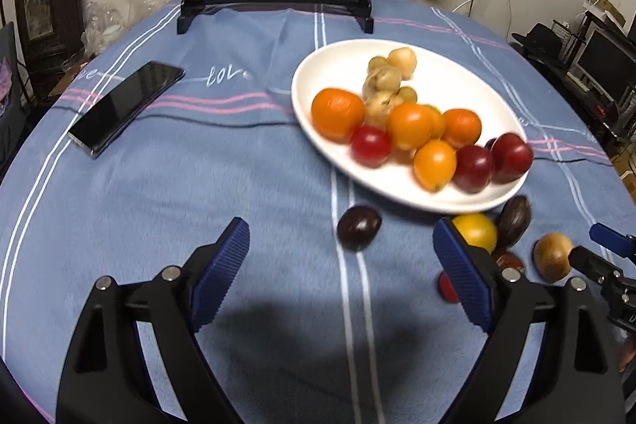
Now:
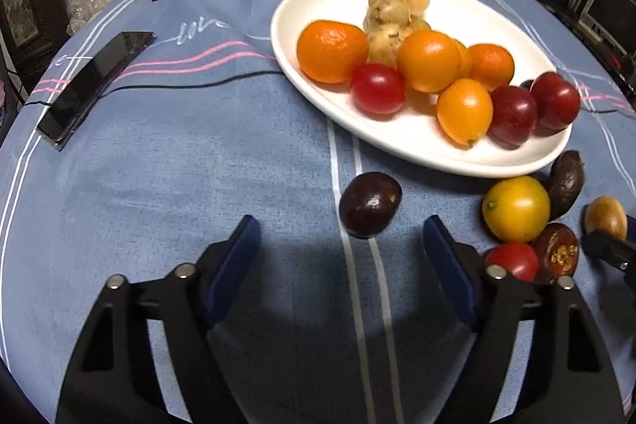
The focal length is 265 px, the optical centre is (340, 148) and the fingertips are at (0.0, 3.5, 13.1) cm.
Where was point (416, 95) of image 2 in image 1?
[398, 151]
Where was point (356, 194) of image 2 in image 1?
[349, 220]
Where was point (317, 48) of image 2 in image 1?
[327, 112]
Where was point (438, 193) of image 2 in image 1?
[410, 223]
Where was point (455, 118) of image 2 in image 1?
[426, 169]
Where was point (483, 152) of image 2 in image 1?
[447, 195]
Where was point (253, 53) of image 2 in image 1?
[275, 106]
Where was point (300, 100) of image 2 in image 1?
[311, 149]
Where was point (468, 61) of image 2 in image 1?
[441, 125]
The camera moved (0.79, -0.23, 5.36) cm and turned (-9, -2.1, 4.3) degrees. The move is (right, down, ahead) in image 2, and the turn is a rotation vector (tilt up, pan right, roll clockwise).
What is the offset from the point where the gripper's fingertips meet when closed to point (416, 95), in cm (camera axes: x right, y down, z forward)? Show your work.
In image 1: (398, 151)
Lens distortion: small
Corrected for the turn = (398, 151) rotated by (9, 2.1, -4.3) degrees = (408, 104)
Shift in y = 104 - 95 = 9 px, too small to triangulate
Depth by eye: about 17.4 cm
Right of the camera: about 5.2 cm
Down from the camera: about -3.6 cm
Offset = (right, down, depth) - fingertips = (5.2, -3.6, 17.4) - (0.0, 3.5, 13.1) = (5.2, -7.1, 4.3) cm
If I closed now, would that point be between the fingertips? no
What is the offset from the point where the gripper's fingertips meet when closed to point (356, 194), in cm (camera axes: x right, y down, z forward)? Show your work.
In image 1: (349, 220)
Lens distortion: small
Corrected for the turn = (349, 220) rotated by (9, 2.1, -4.3) degrees = (362, 176)
Shift in y = 176 - 194 = -18 px
Pixels from centre = 176 - 148 = 28 px
Depth = (focal length * move down - pixels from centre * move ahead) / shift = (265 * (-0.23) - 28 * 5.36) / (-18) = (-60.95 - 150.08) / (-18) = -211.03 / (-18) = 11.7 cm
Right of the camera = (x - centre x) * depth / focal length = (356 - 340) * 11.7 / 265 = 0.7 cm
Down from the camera = (y - centre y) * depth / focal length = (194 - 148) * 11.7 / 265 = 2.0 cm
Offset = (right, down, depth) - fingertips = (0.7, 2.0, 11.7) - (0.0, 3.5, 13.1) = (0.7, -1.5, -1.4) cm
If I closed now, would that point be between the fingertips? maybe
